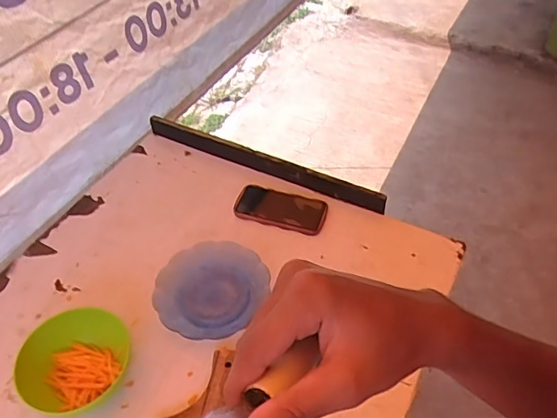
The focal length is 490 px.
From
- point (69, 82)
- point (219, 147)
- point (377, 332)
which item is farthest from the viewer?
point (219, 147)

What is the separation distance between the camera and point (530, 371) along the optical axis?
30.1 cm

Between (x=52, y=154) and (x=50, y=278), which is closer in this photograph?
(x=50, y=278)

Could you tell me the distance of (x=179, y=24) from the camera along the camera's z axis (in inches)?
45.61

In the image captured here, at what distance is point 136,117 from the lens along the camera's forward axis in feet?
3.589

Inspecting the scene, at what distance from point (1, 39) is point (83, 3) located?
0.622 ft

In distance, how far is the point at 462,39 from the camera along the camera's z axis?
247.6 cm

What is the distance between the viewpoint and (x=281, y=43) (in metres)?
2.833

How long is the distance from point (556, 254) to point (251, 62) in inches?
70.17

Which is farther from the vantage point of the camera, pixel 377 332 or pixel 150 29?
pixel 150 29

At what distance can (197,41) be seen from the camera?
1.237 m

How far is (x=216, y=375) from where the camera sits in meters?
0.706

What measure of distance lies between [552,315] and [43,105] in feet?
4.735

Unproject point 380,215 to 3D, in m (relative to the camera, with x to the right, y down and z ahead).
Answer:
(0.186, 0.011, 0.896)

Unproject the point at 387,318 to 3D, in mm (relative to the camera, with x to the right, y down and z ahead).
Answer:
(57, 58, 259)

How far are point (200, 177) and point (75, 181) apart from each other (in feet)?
0.846

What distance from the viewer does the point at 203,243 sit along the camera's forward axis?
86.4 cm

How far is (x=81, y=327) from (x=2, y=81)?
0.433 m

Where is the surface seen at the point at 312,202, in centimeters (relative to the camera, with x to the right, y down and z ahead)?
(6.4, -1.3, 94.1)

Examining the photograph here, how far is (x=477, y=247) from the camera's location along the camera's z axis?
1.734m

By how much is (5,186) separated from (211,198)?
0.364 meters

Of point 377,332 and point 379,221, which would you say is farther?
point 379,221

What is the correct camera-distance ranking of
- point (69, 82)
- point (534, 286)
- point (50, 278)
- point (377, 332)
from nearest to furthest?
point (377, 332), point (50, 278), point (69, 82), point (534, 286)
